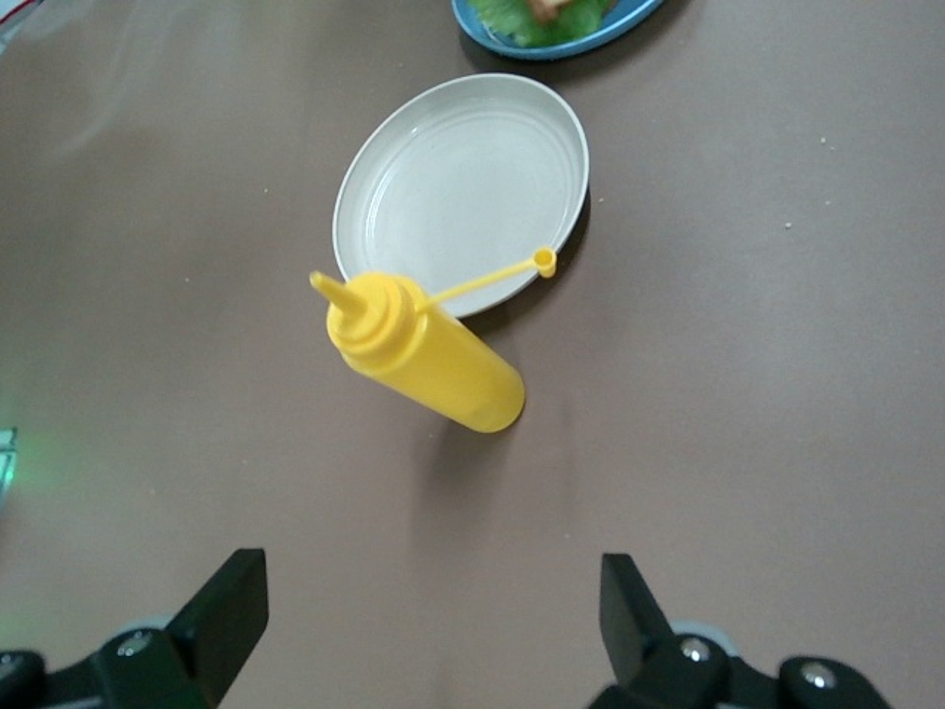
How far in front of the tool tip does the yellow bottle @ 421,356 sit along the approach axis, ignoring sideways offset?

About 0.096 m.

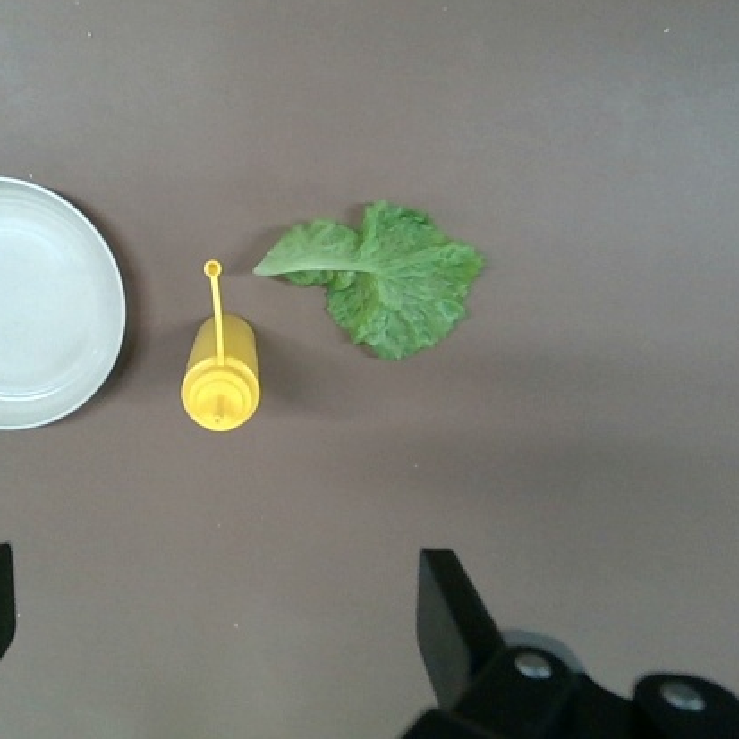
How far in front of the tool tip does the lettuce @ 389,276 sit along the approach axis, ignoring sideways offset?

About 0.372 m.

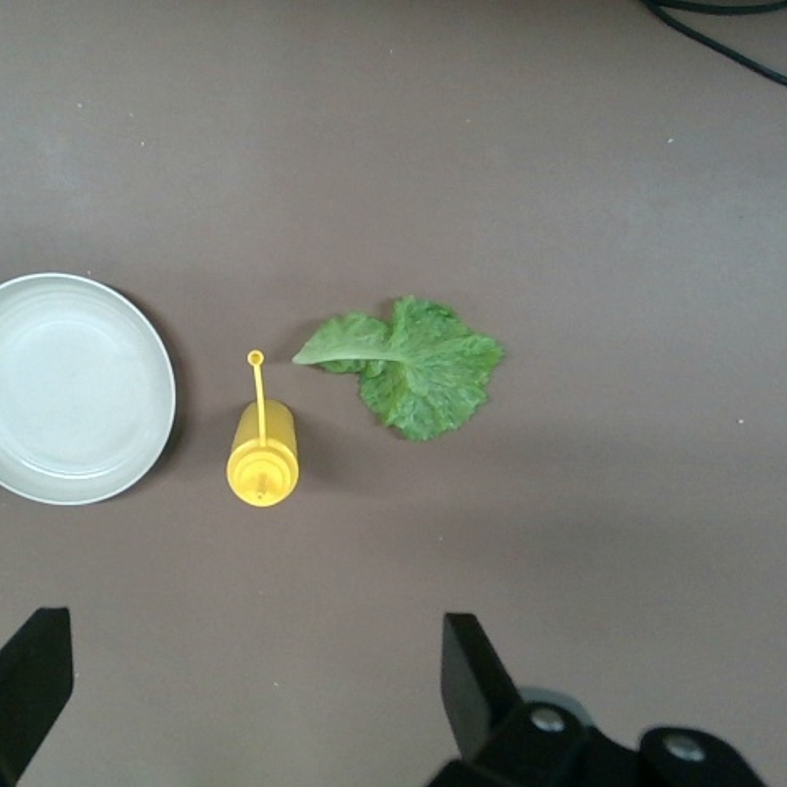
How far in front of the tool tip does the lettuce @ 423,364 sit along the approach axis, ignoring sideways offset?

About 0.373 m.

